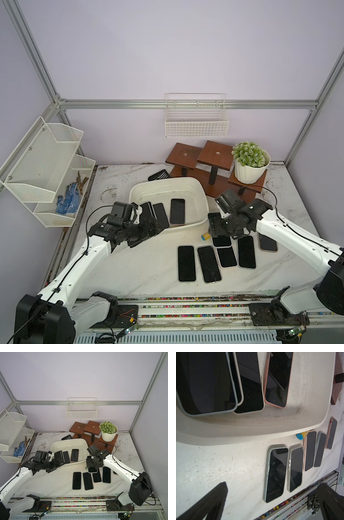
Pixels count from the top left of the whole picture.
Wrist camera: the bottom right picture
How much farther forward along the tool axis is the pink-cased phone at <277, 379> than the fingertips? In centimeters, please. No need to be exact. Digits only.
20
